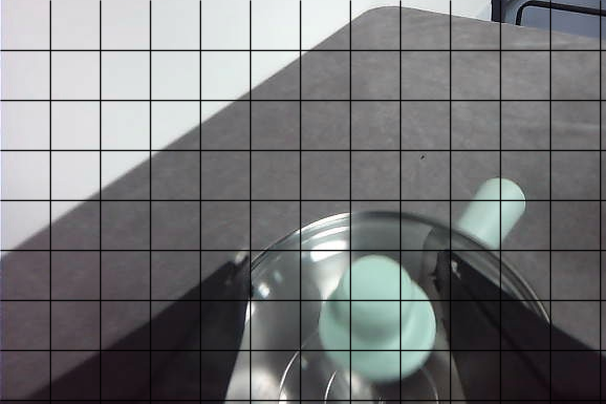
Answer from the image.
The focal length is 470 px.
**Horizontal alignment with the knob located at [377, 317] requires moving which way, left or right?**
From the hand's current position, the knob located at [377, 317] is to the right.

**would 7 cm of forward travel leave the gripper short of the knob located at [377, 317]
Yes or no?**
no

